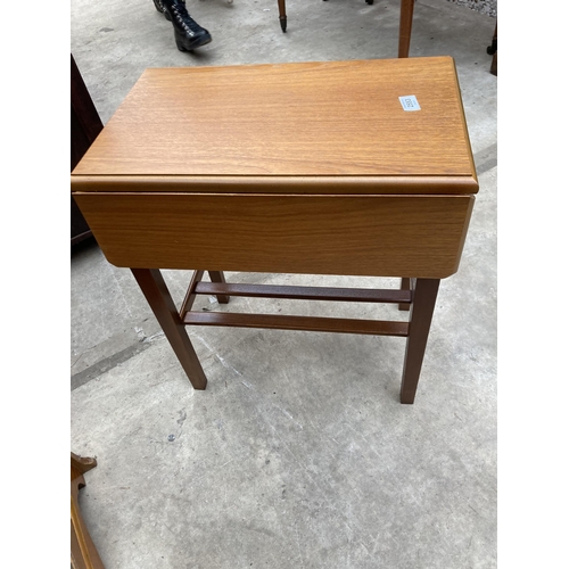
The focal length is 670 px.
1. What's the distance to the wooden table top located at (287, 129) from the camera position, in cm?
Approx. 98.7 cm.
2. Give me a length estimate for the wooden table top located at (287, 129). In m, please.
Approx. 0.540 m.
